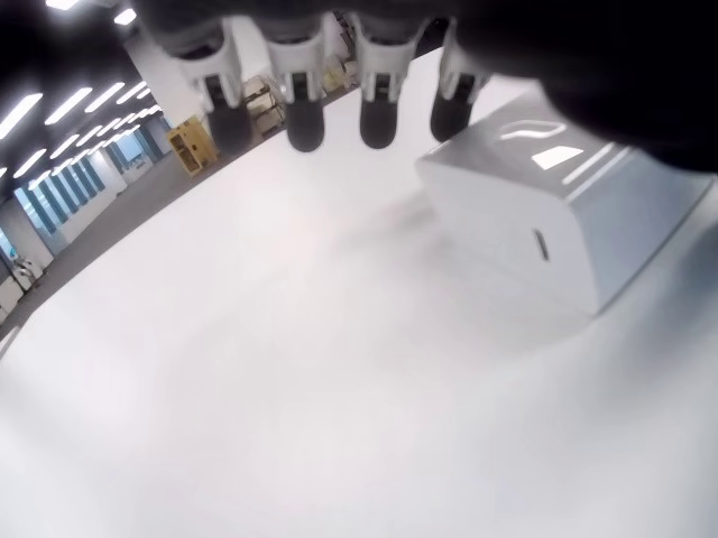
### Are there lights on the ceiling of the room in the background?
Yes, there are rows of bright lights on the ceiling.

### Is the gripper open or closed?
Open, with its fingers extended.

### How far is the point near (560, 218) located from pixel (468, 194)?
Around 2.4 centimetres

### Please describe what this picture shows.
A robotic hand with dark-tipped fingers is seen above a white surface bearing a glossy white box-shaped object, with a large indoor room in the background.

